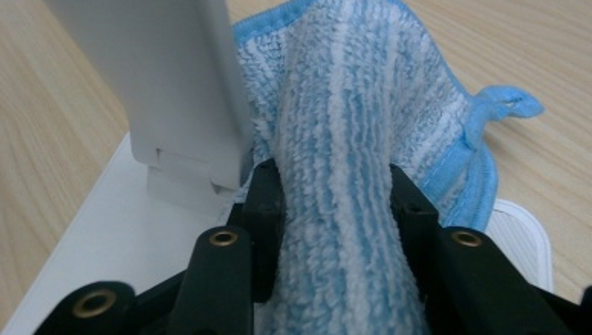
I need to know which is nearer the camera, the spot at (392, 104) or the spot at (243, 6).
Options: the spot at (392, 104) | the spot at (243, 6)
the spot at (392, 104)
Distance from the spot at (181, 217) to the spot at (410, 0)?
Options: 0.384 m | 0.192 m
0.192 m
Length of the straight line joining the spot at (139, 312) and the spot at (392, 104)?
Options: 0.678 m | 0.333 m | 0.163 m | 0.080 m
0.080 m
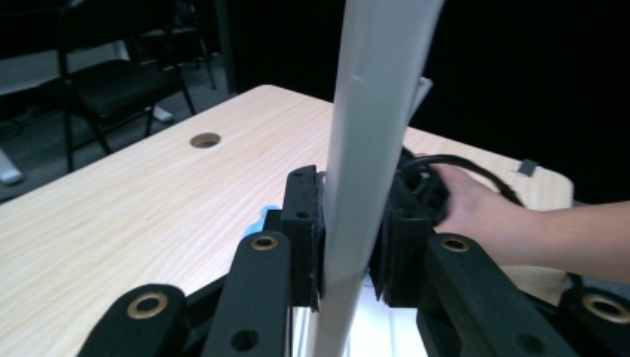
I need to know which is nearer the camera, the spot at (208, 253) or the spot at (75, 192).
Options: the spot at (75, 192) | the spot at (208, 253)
the spot at (208, 253)
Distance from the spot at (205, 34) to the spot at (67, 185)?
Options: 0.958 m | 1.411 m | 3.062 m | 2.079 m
2.079 m
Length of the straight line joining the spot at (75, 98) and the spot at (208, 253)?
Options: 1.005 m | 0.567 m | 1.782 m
1.005 m
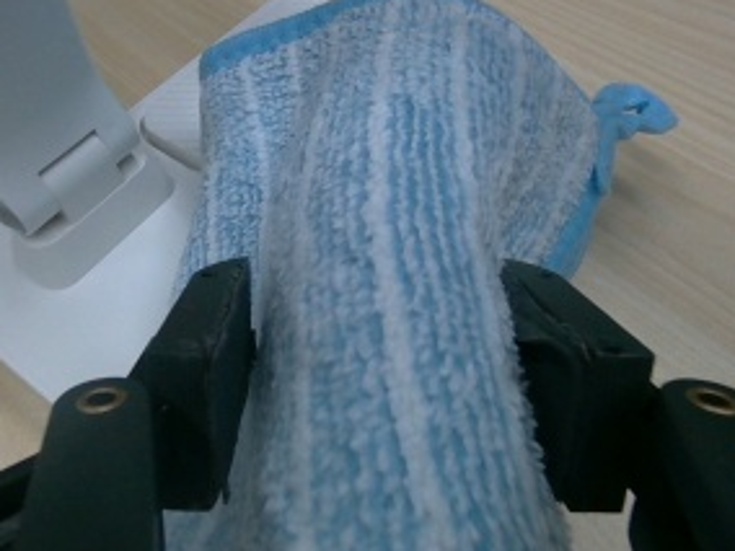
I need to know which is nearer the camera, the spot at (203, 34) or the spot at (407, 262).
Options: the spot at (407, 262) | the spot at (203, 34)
the spot at (407, 262)
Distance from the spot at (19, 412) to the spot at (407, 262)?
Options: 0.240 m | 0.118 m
0.118 m
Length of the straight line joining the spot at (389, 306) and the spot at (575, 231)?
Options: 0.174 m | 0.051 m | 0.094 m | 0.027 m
0.094 m
